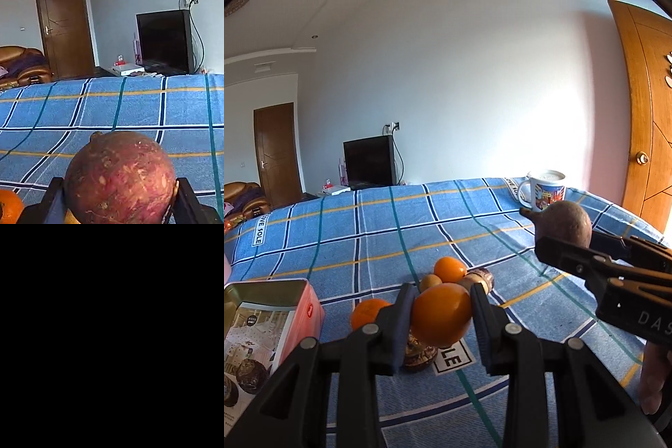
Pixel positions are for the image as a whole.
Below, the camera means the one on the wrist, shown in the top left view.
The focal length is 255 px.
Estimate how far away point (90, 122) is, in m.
0.439
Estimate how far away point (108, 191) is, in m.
0.094
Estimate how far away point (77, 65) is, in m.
4.574
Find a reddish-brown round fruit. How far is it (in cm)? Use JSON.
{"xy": [120, 182], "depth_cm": 9.4}
